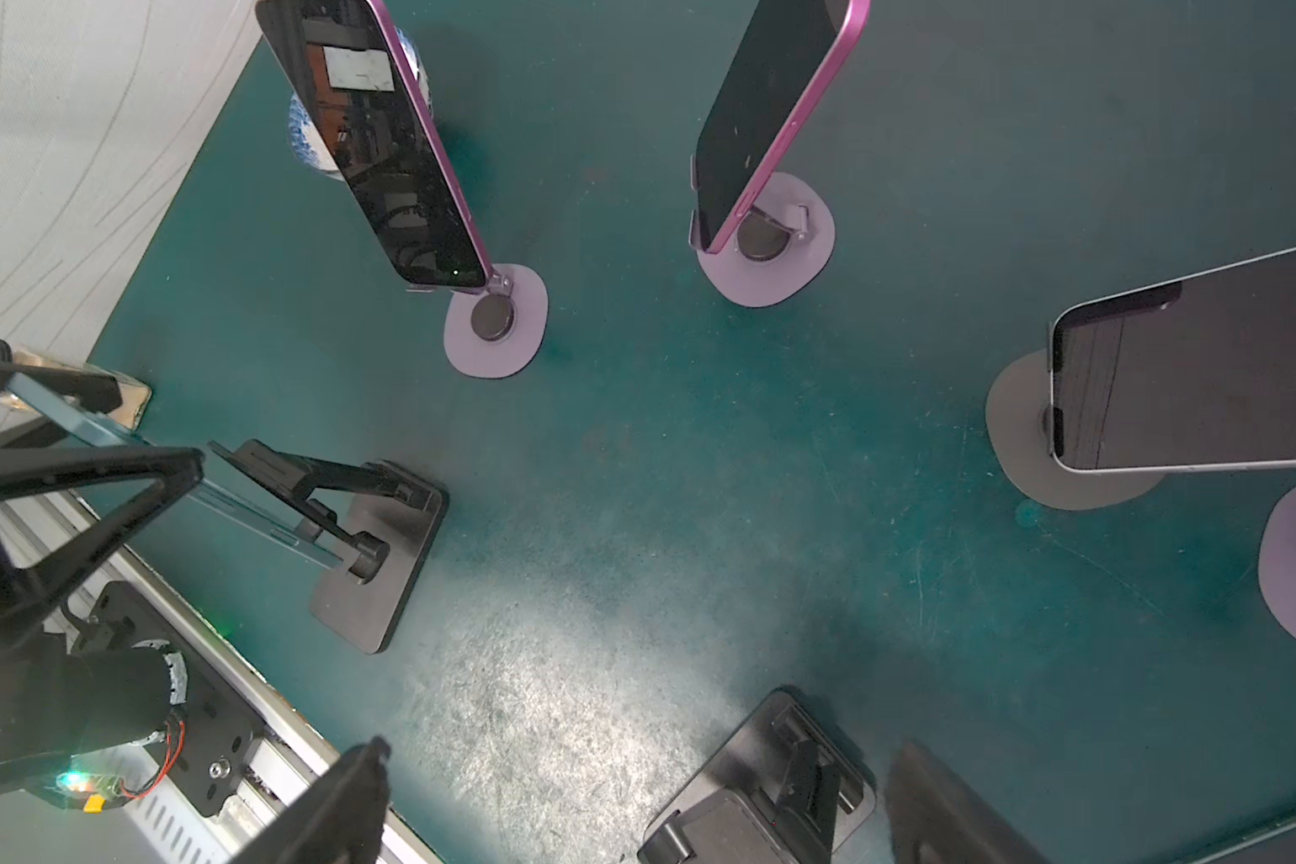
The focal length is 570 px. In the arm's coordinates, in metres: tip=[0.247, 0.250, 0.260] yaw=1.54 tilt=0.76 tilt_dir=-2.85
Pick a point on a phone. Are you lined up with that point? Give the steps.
Phone: at (88, 419)
Where the gripper would land if lowered vertically: (753, 661)
Error right in the image: about -0.211 m
Error up in the image: about 0.086 m
Image right, in the arm's axes = (cos(yaw), sin(yaw)) = (cos(1.54), sin(1.54)) = (0.031, 1.000)
Image up, in the arm's axes = (-sin(yaw), cos(yaw)) = (-1.000, 0.031)
Move = error right * image right + error up * image up = -0.211 * (0.031, 1.000) + 0.086 * (-1.000, 0.031) = (-0.093, -0.208) m
New position = tip + move = (0.247, 0.250) + (-0.093, -0.208) = (0.154, 0.042) m
Distance to move = sqrt((-0.093)^2 + (-0.208)^2) = 0.228 m
Lined up (within 0.02 m)? 0.228 >= 0.02, so no
